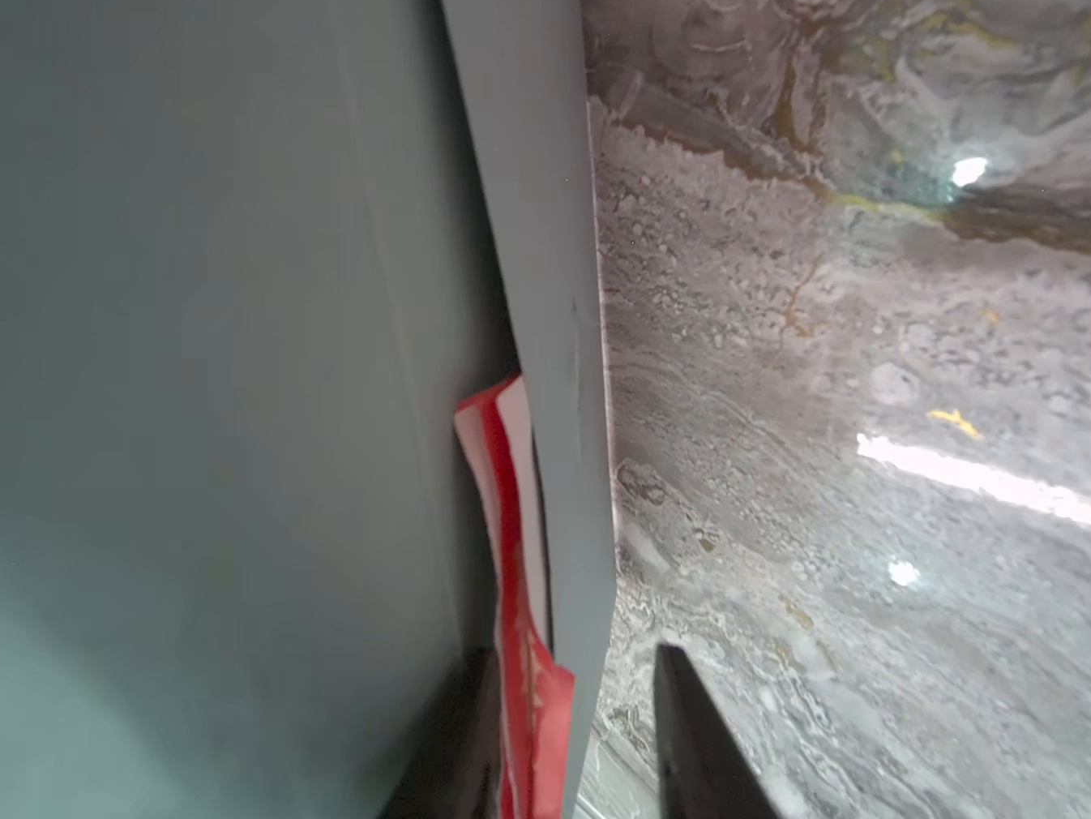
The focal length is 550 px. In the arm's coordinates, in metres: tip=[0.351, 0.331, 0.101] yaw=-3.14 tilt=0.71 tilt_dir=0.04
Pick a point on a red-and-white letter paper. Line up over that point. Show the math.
Red-and-white letter paper: at (516, 565)
Spot straight below the gripper: (780, 442)
Offset right in the image ~ -0.014 m
Offset up in the image ~ 0.015 m (as if seen from straight overhead; perspective puts the point's pixel below the landing spot)
Image right, in the arm's axes = (cos(yaw), sin(yaw)) = (cos(-3.14), sin(-3.14)) = (-1.000, -0.002)
Image up, in the arm's axes = (-sin(yaw), cos(yaw)) = (0.002, -1.000)
Move = offset right * image right + offset up * image up = -0.014 * (-1.000, -0.002) + 0.015 * (0.002, -1.000) = (0.014, -0.015) m
New position = tip + move = (0.351, 0.331) + (0.014, -0.015) = (0.365, 0.316) m
Length of the move = sqrt(0.014**2 + (-0.015)**2) = 0.021 m
Lined up to begin with (within 0.02 m)? 0.021 >= 0.02, so no
